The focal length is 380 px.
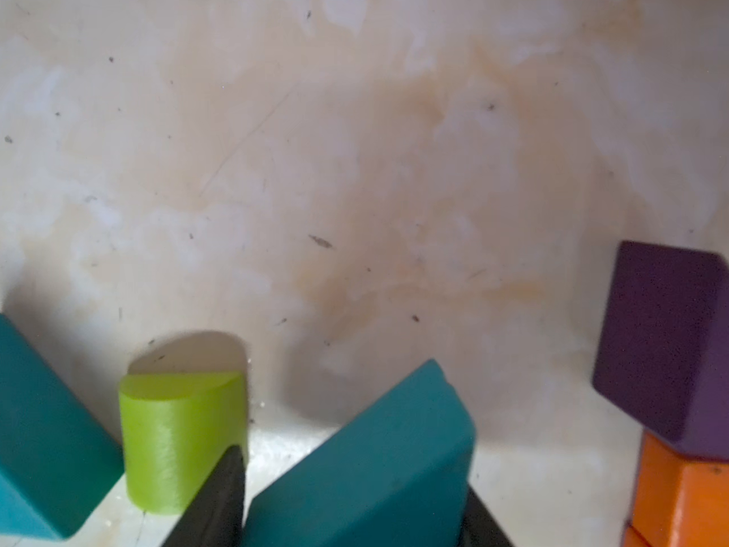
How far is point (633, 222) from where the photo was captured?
11.8 centimetres

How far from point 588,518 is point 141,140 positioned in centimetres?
17.2

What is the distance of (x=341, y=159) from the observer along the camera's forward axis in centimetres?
10.7

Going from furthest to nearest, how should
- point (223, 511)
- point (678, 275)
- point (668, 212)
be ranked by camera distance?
point (668, 212), point (678, 275), point (223, 511)

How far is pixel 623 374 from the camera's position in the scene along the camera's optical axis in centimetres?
11.1

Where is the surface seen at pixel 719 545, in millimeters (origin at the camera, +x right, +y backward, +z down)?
(94, -118, 68)

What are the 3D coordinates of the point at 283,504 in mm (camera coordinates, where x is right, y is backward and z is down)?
(-19, -87, 49)

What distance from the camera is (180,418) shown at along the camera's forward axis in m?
0.098

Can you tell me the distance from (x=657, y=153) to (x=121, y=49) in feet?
0.499

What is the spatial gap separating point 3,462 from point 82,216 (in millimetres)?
61

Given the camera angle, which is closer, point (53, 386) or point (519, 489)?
point (53, 386)

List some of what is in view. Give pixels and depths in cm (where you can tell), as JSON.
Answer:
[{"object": "teal triangle", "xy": [364, 484]}, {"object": "purple triangle", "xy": [706, 354], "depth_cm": 9.4}, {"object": "lime-green stub", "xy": [180, 436], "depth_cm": 9.9}]

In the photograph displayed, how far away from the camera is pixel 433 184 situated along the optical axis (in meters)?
0.110

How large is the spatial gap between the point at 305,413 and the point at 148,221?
71 mm

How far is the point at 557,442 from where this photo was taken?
126mm

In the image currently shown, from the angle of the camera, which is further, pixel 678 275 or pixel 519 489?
pixel 519 489

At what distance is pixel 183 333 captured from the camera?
0.360 feet

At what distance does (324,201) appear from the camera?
0.355 ft
